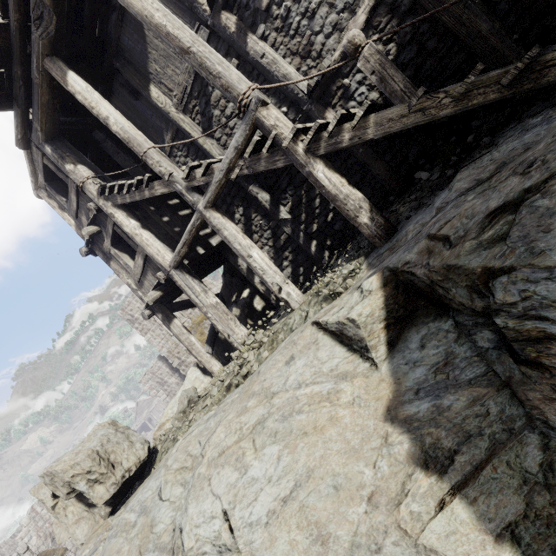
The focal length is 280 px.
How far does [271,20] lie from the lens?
5801 millimetres

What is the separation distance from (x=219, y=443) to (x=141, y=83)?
9042 millimetres

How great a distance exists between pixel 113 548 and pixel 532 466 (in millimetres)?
6361

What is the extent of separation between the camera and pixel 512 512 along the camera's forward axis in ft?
6.23

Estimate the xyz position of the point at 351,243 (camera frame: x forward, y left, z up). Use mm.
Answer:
(6566, -1734, 811)

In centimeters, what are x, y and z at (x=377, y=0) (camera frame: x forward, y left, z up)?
(485, -174, 484)

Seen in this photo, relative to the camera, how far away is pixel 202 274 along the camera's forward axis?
423 inches

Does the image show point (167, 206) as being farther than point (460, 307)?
Yes

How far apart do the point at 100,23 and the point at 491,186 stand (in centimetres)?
1025

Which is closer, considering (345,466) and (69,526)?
(345,466)

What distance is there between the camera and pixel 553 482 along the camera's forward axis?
6.31 ft

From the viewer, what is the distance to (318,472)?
286 cm

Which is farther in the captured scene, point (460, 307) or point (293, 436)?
point (293, 436)

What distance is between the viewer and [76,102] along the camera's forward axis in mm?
8406

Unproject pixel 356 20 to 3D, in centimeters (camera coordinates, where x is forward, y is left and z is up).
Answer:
(508, -144, 471)

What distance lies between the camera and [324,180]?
453cm

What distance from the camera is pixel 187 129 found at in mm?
7680

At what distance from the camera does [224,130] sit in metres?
7.36

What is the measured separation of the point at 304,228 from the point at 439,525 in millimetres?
6306

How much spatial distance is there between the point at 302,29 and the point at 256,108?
106 inches

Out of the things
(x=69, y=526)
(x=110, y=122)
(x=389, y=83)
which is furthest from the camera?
(x=69, y=526)

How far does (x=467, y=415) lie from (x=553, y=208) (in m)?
1.77

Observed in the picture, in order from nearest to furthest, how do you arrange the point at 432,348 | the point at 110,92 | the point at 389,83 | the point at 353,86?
1. the point at 432,348
2. the point at 389,83
3. the point at 353,86
4. the point at 110,92
